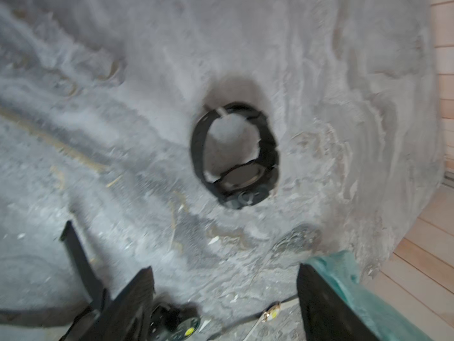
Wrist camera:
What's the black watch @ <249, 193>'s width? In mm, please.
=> ~70 mm
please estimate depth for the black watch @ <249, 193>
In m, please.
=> ~0.161 m
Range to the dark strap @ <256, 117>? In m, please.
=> ~0.171 m
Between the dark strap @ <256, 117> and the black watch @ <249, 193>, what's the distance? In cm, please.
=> ~5.6 cm
